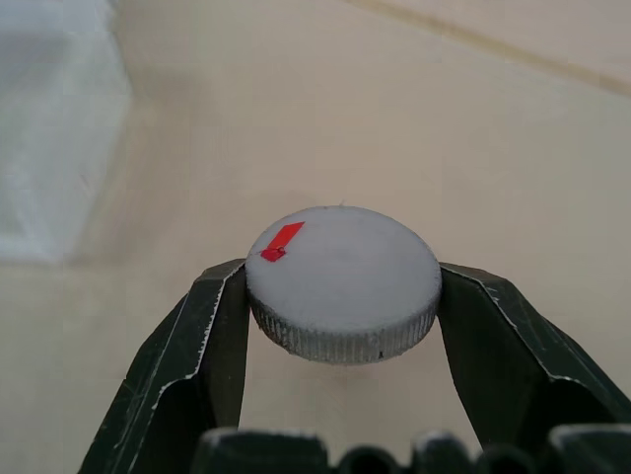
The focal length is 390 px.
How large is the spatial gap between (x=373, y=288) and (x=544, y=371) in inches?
1.43

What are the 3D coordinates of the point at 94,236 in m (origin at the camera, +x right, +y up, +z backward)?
(-0.085, 0.000, -0.151)

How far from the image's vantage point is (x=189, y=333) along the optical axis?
6.5cm

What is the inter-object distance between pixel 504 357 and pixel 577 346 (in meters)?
0.011

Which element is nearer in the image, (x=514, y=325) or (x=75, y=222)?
(x=514, y=325)

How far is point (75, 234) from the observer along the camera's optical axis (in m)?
0.150

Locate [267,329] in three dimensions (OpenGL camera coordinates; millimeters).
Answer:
(-9, -20, -85)

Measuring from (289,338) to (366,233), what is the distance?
35 millimetres

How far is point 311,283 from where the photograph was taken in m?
0.087

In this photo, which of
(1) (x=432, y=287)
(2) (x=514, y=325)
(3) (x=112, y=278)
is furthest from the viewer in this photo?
(3) (x=112, y=278)

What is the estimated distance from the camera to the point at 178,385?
2.31 inches

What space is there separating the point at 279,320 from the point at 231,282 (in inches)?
0.51

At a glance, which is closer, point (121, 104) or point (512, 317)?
point (512, 317)

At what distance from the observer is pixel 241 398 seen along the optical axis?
0.080 m

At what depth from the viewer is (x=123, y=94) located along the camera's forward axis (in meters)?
0.186

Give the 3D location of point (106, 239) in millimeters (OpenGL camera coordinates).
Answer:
(-80, -1, -151)

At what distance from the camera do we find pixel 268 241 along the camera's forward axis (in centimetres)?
9.9

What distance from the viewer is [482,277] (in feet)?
0.261

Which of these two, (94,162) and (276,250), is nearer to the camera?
(276,250)

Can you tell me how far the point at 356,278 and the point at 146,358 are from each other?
4.6 cm

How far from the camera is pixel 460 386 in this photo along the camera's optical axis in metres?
0.082

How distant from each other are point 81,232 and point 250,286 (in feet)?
0.329

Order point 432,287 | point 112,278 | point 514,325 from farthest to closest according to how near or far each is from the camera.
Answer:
point 112,278, point 432,287, point 514,325
